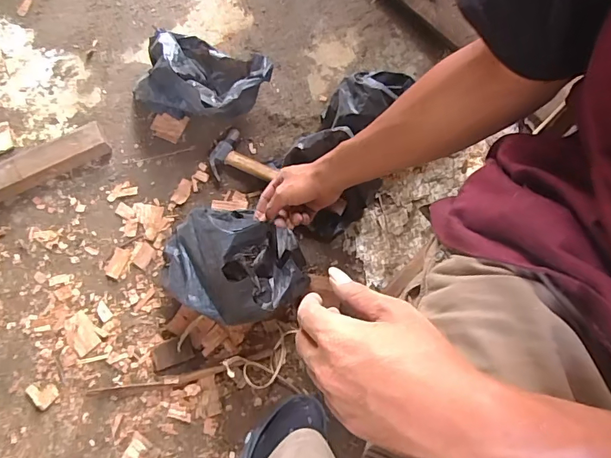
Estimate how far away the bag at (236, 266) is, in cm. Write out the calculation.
Opposite edges: (161, 278), (310, 278)
Actual size ≈ 21.7 cm
Size in pixels = 310 - 161 = 149 px
Focal length ≈ 430 px
Depth = focal length * actual size / size in pixels = 430 * 21.7 / 149 = 62.6 cm
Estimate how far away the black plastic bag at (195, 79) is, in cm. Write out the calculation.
Opposite edges: (147, 48), (269, 81)
Actual size ≈ 21.9 cm
Size in pixels = sqrt((269 - 147)^2 + (81 - 48)^2) = 126 px
Depth = focal length * actual size / size in pixels = 430 * 21.9 / 126 = 74.7 cm
